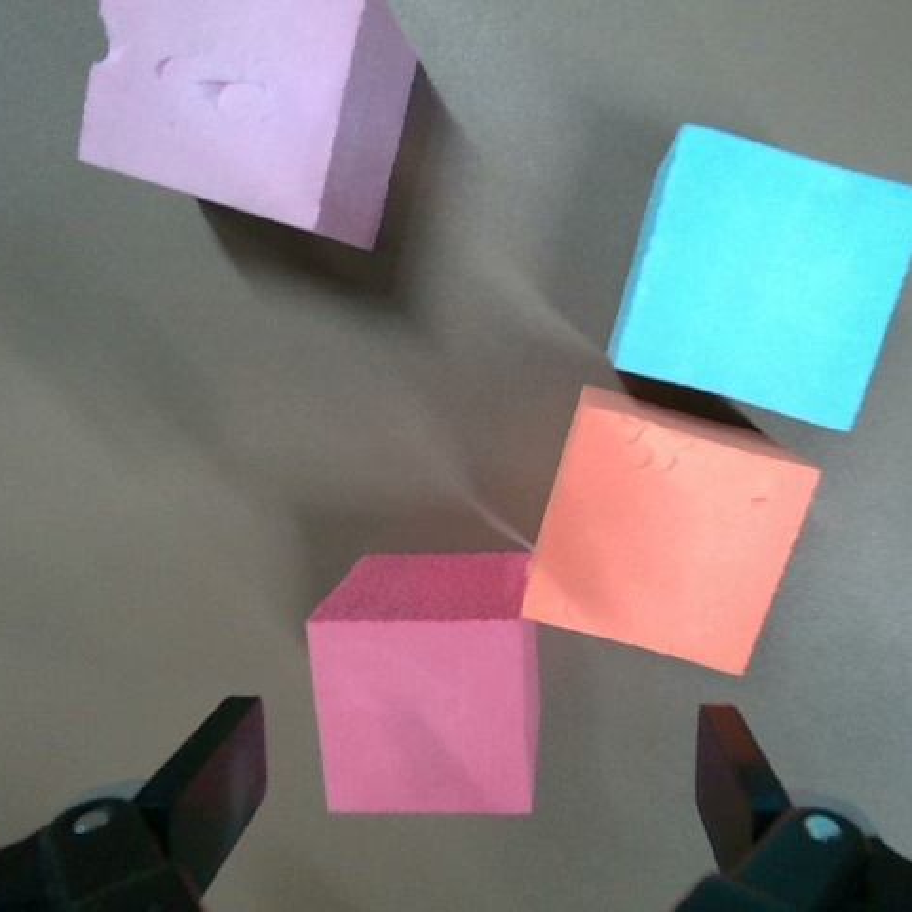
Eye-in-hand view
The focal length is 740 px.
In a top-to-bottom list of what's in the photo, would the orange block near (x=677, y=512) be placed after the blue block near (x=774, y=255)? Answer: yes
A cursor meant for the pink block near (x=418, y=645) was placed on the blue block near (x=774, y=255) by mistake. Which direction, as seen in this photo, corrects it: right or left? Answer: left
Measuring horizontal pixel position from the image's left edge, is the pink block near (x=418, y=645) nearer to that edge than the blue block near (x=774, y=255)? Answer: yes
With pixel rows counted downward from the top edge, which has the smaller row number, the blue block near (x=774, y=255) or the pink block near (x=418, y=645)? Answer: the blue block
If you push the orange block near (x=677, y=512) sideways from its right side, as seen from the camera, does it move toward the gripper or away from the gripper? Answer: toward the gripper
